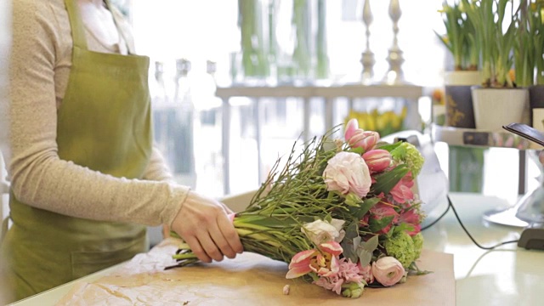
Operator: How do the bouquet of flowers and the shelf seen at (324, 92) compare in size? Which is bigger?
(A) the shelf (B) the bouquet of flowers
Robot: (A)
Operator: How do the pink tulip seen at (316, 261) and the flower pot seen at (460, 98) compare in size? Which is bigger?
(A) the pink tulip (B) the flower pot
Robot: (B)
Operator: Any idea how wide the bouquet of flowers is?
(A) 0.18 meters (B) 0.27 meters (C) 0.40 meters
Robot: (B)
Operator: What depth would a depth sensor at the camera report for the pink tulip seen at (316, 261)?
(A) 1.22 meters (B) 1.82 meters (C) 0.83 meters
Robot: (B)
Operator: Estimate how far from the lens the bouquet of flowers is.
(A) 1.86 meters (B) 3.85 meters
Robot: (A)
